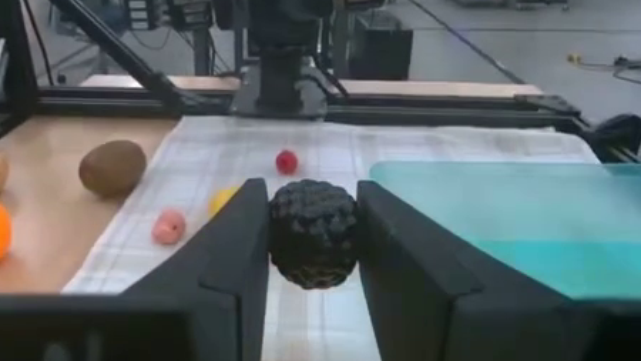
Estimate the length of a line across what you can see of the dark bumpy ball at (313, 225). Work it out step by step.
True span: about 2.3 cm
Endpoints: (313, 180), (313, 288)
Span in the image = 288 - 180 = 108 px
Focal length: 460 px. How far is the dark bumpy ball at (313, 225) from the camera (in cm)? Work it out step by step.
Depth = focal length * true span / span in the image = 460 * 2.3 / 108 = 9.8 cm
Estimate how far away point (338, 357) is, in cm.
27.6
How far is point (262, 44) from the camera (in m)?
0.566
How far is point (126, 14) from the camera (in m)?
1.954
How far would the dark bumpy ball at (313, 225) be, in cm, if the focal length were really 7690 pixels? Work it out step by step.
Depth = focal length * true span / span in the image = 7690 * 2.3 / 108 = 163.8 cm
